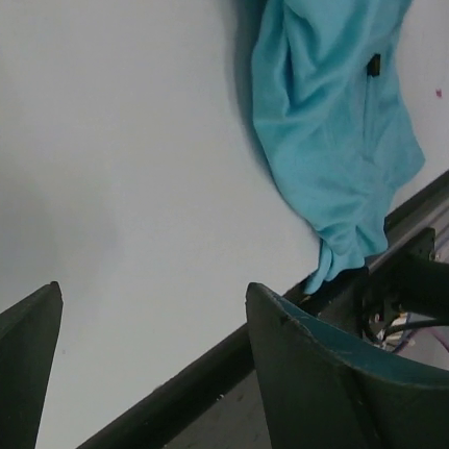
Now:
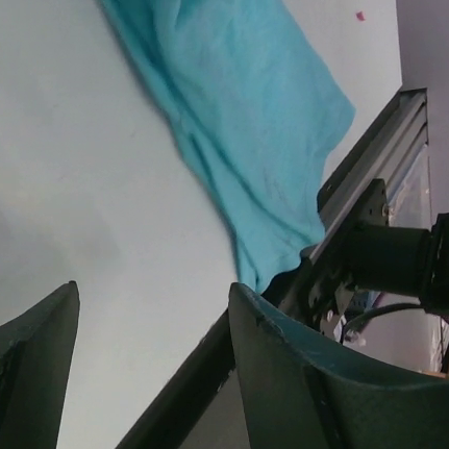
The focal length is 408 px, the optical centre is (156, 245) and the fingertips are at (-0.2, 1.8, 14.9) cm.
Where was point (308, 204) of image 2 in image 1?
[378, 221]
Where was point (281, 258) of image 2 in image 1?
[351, 255]
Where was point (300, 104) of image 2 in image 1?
[387, 142]
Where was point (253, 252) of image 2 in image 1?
[334, 240]
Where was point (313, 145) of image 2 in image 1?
[389, 175]
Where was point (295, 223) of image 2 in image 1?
[367, 229]
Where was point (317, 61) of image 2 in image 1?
[404, 115]
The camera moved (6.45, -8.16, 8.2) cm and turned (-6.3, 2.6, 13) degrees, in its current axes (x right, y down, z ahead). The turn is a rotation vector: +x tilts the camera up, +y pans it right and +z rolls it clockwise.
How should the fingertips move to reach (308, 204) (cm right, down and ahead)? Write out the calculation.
In image 1: (378, 221)
Lens distortion: small
With the camera's turn undone = (378, 221) rotated by (6.3, -2.6, -13) degrees = (343, 130)
Shift in y = 130 - 204 = -74 px
Pixels from centre = 130 - 245 = -115 px
Depth = (focal length * move down - pixels from centre * move ahead) / shift = (408 * (-8.16) - (-115) * 8.2) / (-74) = (-3329.28 - (-943)) / (-74) = -2386.28 / (-74) = 32.2 cm
Right of the camera = (x - centre x) * depth / focal length = (308 - 156) * 32.2 / 408 = 12.0 cm
Down from the camera = (y - centre y) * depth / focal length = (204 - 245) * 32.2 / 408 = -3.2 cm
From the fingertips = (right, down, depth) - fingertips = (12.0, -3.2, 32.2) - (-0.2, 1.8, 14.9) = (12.2, -5.0, 17.3) cm
Would closing now pinch that exact spot? no
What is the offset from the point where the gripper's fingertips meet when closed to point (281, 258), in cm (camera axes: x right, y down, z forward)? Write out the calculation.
In image 1: (351, 255)
Lens distortion: small
With the camera's turn undone = (351, 255) rotated by (6.3, -2.6, -13) degrees = (323, 169)
Shift in y = 169 - 258 = -89 px
Pixels from centre = 169 - 245 = -76 px
Depth = (focal length * move down - pixels from centre * move ahead) / shift = (408 * (-8.16) - (-76) * 8.2) / (-89) = (-3329.28 - (-623.2)) / (-89) = -2706.08 / (-89) = 30.4 cm
Right of the camera = (x - centre x) * depth / focal length = (281 - 156) * 30.4 / 408 = 9.3 cm
Down from the camera = (y - centre y) * depth / focal length = (258 - 245) * 30.4 / 408 = 1.0 cm
From the fingertips = (right, down, depth) - fingertips = (9.3, 1.0, 30.4) - (-0.2, 1.8, 14.9) = (9.5, -0.8, 15.5) cm
Would closing now pinch that exact spot? no
